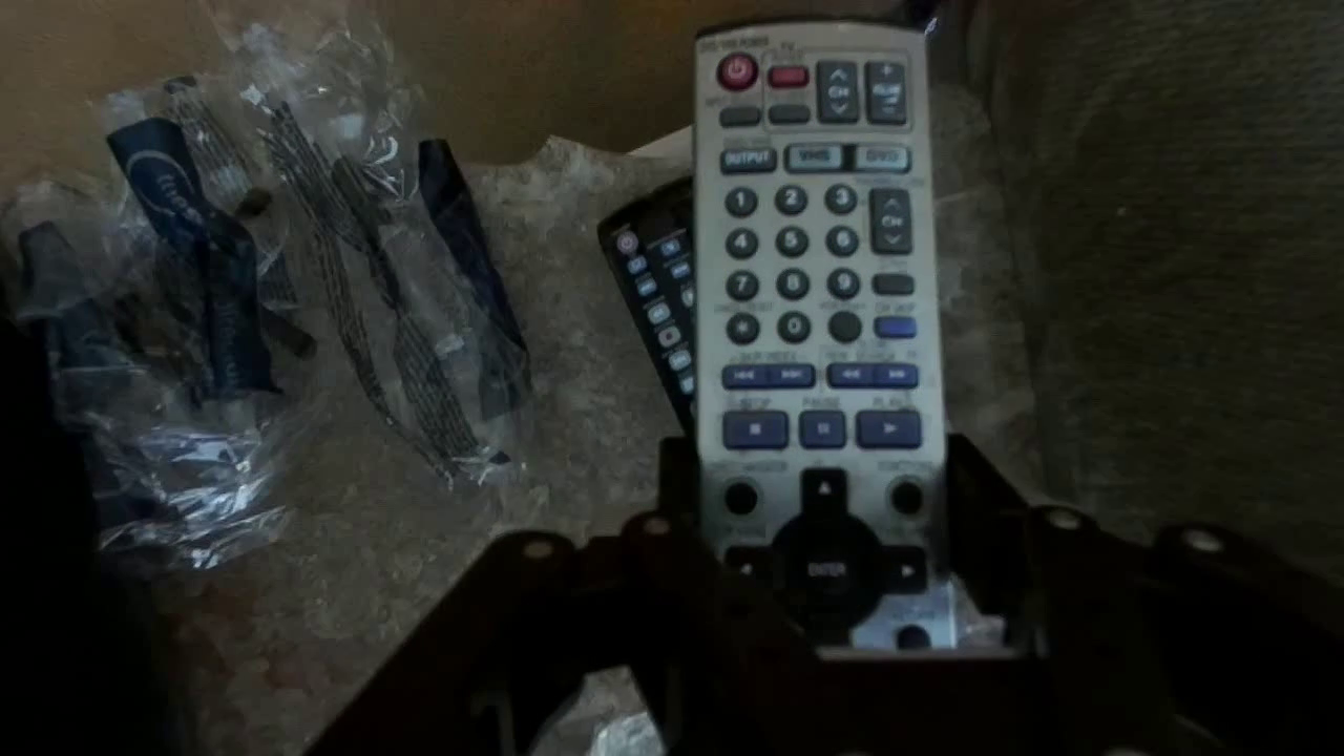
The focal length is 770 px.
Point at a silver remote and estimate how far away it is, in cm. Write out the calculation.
Location: (819, 376)
Opposite edges: (696, 342), (939, 330)
Size in pixels = sqrt((939 - 696)^2 + (342 - 330)^2) = 243 px
Real size ≈ 4.9 cm
Distance = focal length * real size / size in pixels = 770 * 4.9 / 243 = 15.5 cm
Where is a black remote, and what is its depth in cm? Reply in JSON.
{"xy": [646, 229], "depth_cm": 28.8}
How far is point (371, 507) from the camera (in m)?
0.330
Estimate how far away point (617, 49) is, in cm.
87.8
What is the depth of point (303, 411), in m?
0.297
